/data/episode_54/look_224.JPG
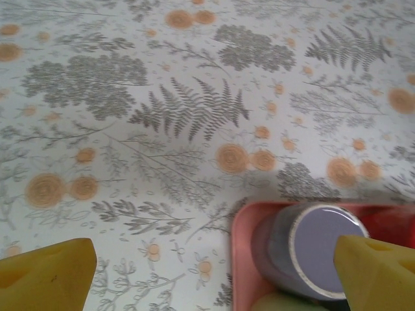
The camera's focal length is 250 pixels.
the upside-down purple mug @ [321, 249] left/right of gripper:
right
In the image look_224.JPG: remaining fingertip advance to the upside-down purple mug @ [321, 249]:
8 cm
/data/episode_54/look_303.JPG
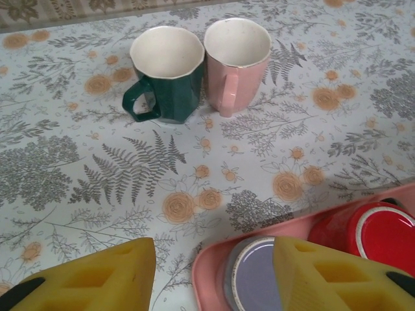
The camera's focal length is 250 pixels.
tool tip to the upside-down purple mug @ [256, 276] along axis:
8 cm
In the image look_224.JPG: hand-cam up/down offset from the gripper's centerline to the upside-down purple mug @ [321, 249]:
down: 8 cm
